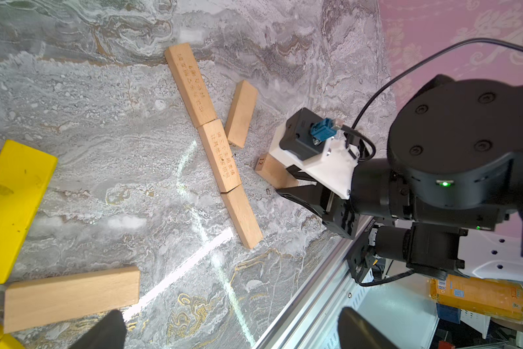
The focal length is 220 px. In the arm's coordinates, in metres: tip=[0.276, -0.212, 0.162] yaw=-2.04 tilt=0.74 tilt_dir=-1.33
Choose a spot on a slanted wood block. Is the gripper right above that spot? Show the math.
Slanted wood block: pixel (70, 298)
Going straight down, the gripper lands at: (146, 246)
Gap right in the picture: about -0.062 m
Gap up in the picture: about -0.027 m
Picture right, in the arm's axes = (cos(yaw), sin(yaw)) = (cos(-2.04), sin(-2.04)) = (-0.452, -0.892)
Picture up, in the arm's axes = (-sin(yaw), cos(yaw)) = (0.892, -0.452)
Move = gap right * picture right + gap up * picture up = -0.062 * (-0.452, -0.892) + (-0.027) * (0.892, -0.452) = (0.004, 0.068) m
New position = tip + move = (0.276, -0.212) + (0.004, 0.068) = (0.280, -0.144) m
Length of the move = sqrt(0.004^2 + 0.068^2) = 0.068 m
Lined up (within 0.02 m)? 0.068 >= 0.02, so no
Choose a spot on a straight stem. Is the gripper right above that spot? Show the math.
Straight stem: pixel (219, 153)
Going straight down, the gripper lands at: (146, 246)
Gap right in the picture: about 0.076 m
Gap up in the picture: about 0.090 m
Picture right, in the arm's axes = (cos(yaw), sin(yaw)) = (cos(-2.04), sin(-2.04)) = (-0.452, -0.892)
Picture up, in the arm's axes = (-sin(yaw), cos(yaw)) = (0.892, -0.452)
Move = gap right * picture right + gap up * picture up = 0.076 * (-0.452, -0.892) + 0.090 * (0.892, -0.452) = (0.046, -0.108) m
New position = tip + move = (0.276, -0.212) + (0.046, -0.108) = (0.322, -0.320) m
Length of the move = sqrt(0.046^2 + (-0.108)^2) = 0.117 m
Lined up (within 0.02 m)? 0.117 >= 0.02, so no
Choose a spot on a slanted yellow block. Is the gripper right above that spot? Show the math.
Slanted yellow block: pixel (1, 211)
Going straight down, the gripper lands at: (146, 246)
Gap right in the picture: about -0.099 m
Gap up in the picture: about 0.040 m
Picture right, in the arm's axes = (cos(yaw), sin(yaw)) = (cos(-2.04), sin(-2.04)) = (-0.452, -0.892)
Picture up, in the arm's axes = (-sin(yaw), cos(yaw)) = (0.892, -0.452)
Move = gap right * picture right + gap up * picture up = -0.099 * (-0.452, -0.892) + 0.040 * (0.892, -0.452) = (0.080, 0.070) m
New position = tip + move = (0.276, -0.212) + (0.080, 0.070) = (0.356, -0.142) m
Length of the move = sqrt(0.080^2 + 0.070^2) = 0.106 m
Lined up (within 0.02 m)? 0.106 >= 0.02, so no
